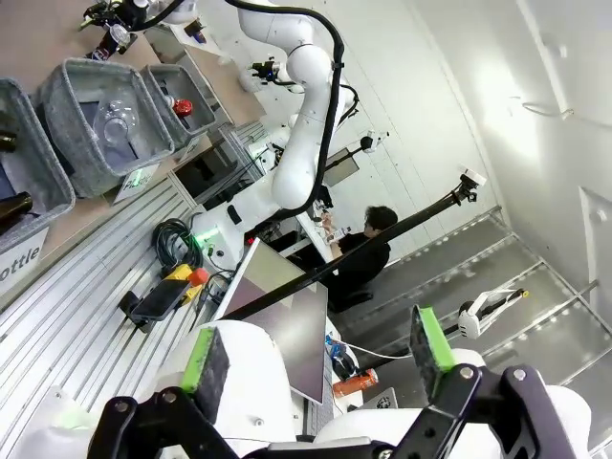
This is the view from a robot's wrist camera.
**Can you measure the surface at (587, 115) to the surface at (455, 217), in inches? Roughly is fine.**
Approx. 92 inches.

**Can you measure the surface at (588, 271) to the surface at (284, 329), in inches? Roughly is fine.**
Approx. 95 inches.

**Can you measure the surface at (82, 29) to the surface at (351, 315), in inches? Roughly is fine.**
Approx. 136 inches.

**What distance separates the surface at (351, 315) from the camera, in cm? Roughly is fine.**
Approx. 360 centimeters.

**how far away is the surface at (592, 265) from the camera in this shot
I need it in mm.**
Approx. 1906 millimeters.

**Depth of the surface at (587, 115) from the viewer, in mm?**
Approx. 1362 millimeters.

